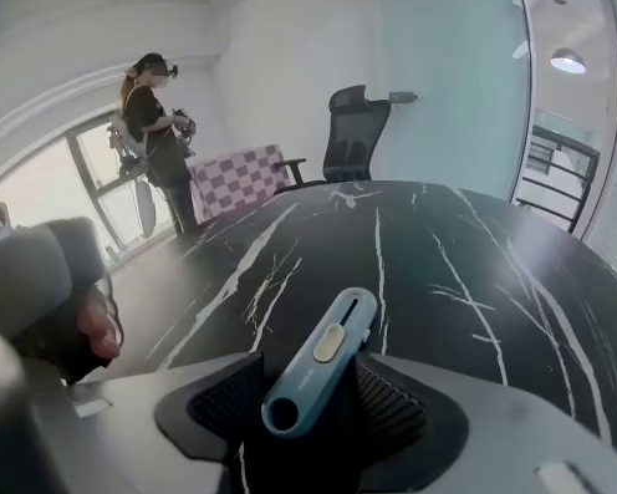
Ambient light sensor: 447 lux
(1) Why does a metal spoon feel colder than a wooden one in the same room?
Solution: Metal conducts heat away from your hand faster than wood does, so it feels colder.
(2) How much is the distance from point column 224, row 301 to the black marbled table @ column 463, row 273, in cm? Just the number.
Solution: 22.1
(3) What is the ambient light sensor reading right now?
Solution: The ambient light sensor reads 447 lux.
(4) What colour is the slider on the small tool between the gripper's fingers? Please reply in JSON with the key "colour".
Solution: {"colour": "cream"}
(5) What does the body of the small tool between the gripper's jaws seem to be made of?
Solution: Plastic, by the look of it.
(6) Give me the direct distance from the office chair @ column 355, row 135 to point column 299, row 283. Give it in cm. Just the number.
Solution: 134.0
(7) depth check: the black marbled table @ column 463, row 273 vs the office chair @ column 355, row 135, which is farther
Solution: office chair
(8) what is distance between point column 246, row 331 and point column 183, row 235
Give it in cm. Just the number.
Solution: 27.8
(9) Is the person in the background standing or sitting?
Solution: The person in the background is standing.
